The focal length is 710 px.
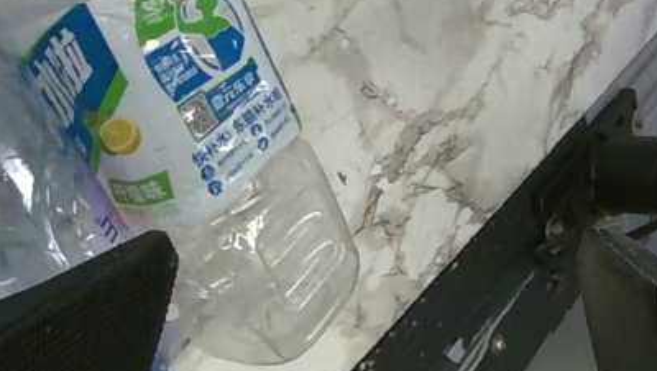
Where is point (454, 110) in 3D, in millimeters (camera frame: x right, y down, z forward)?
(76, -45, 418)

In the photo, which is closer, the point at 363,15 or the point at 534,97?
the point at 363,15

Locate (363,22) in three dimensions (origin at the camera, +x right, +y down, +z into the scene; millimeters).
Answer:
(18, -82, 355)

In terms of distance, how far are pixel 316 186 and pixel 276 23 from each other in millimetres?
96

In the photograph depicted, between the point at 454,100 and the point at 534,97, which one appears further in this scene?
the point at 534,97

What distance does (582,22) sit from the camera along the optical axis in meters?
0.54

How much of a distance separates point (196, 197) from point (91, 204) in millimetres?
28

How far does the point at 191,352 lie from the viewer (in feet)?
0.97

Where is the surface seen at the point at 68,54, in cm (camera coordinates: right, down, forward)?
(-6.7, -3.4, 19.3)

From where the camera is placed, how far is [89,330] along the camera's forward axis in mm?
114

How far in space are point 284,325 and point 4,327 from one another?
0.15m

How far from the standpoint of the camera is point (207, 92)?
0.21m

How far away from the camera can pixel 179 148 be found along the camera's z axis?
0.681 ft

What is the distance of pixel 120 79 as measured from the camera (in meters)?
0.20

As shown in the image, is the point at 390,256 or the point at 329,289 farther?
the point at 390,256

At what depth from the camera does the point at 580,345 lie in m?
0.56

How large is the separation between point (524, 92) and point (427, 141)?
11.8 cm

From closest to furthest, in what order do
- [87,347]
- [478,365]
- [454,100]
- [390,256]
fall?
1. [87,347]
2. [390,256]
3. [454,100]
4. [478,365]

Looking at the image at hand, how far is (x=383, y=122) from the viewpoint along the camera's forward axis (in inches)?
14.60

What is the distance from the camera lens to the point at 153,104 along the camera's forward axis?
20.1 cm

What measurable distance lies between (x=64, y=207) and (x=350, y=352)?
0.657 ft

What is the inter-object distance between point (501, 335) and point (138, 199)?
323mm

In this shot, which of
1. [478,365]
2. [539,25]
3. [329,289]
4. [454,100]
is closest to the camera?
[329,289]
